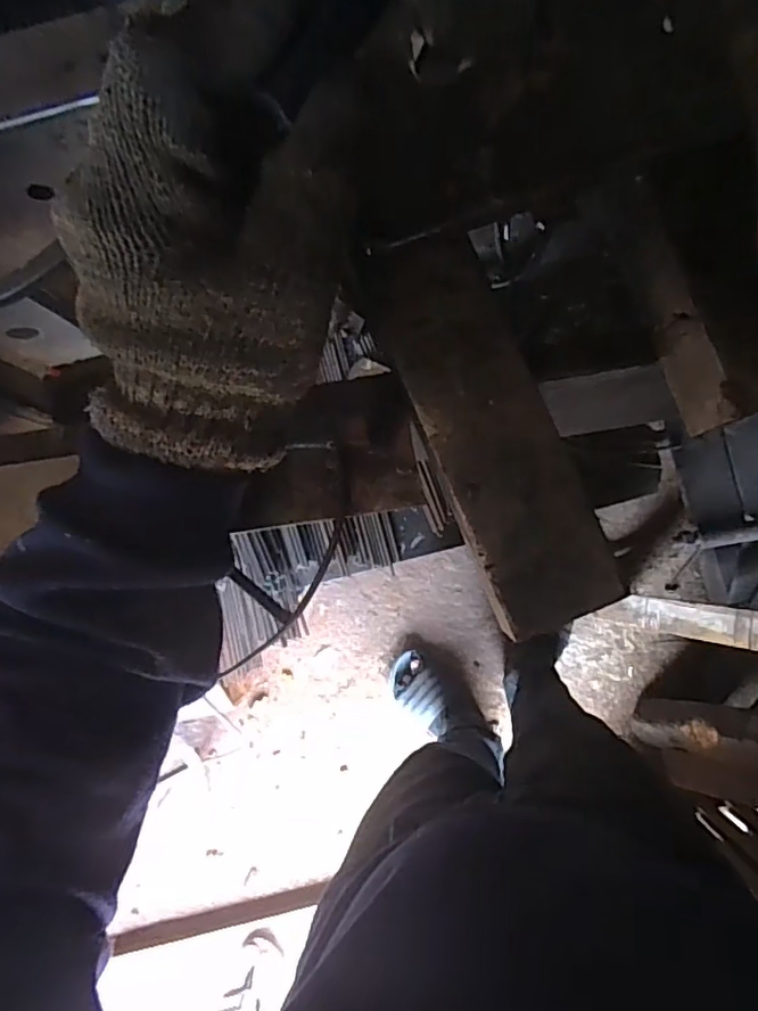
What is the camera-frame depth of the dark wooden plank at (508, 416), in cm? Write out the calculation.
Edge pixels: (405, 247), (568, 625)
Actual span parallel to the image plane ≈ 16.4 cm
Apparent span = √((568 − 405)² + (625 − 247)²) = 412 px
Focal length ≈ 630 px
Depth = focal length × actual span / apparent span = 630 × 16.4 / 412 = 25.1 cm
